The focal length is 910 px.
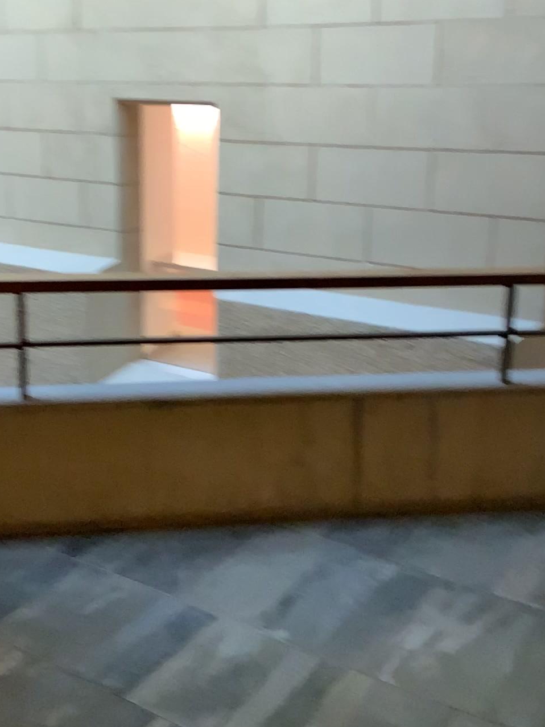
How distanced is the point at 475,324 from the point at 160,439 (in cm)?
130

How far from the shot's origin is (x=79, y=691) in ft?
8.13

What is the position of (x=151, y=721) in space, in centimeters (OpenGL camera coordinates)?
(-31, -90, -238)

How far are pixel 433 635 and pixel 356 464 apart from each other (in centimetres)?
86

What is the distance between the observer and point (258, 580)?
3.02 m

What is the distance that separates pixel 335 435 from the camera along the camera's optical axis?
11.4 feet

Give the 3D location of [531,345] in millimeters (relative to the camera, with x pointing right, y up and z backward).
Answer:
(1051, 74, -3704)

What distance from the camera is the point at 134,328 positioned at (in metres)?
3.29

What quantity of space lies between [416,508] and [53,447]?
4.61 feet

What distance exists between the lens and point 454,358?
3614 mm

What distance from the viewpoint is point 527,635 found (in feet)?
9.16

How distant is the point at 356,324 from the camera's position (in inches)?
135

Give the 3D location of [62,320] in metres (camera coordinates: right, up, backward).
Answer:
(-0.75, 0.16, -3.23)

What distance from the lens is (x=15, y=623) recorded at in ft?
9.06

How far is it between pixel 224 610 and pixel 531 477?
1450mm

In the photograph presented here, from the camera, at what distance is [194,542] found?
10.8 ft
